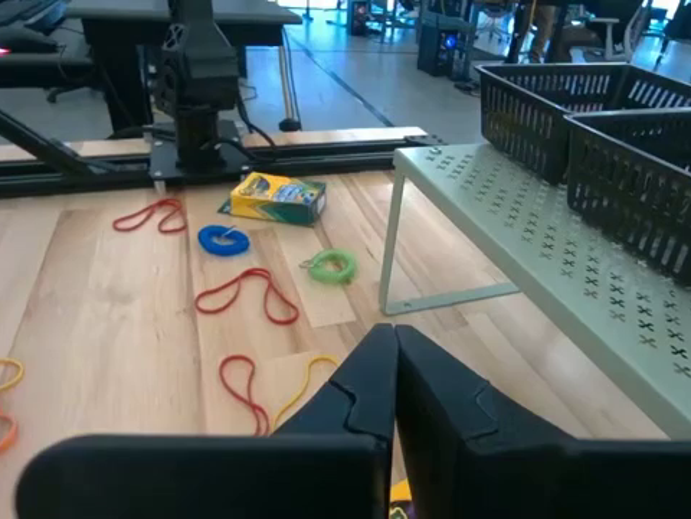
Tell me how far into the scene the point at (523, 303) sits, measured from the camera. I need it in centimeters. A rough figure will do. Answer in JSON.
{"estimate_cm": 45}
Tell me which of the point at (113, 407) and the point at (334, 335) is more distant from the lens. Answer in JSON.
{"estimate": "point at (334, 335)"}
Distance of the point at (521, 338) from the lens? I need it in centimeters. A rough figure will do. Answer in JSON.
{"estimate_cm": 41}
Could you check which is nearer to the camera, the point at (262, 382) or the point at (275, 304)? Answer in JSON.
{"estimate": "point at (262, 382)"}
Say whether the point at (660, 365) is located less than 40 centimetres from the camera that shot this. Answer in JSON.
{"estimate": true}
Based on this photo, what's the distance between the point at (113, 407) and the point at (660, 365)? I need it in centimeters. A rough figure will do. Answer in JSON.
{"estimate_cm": 33}
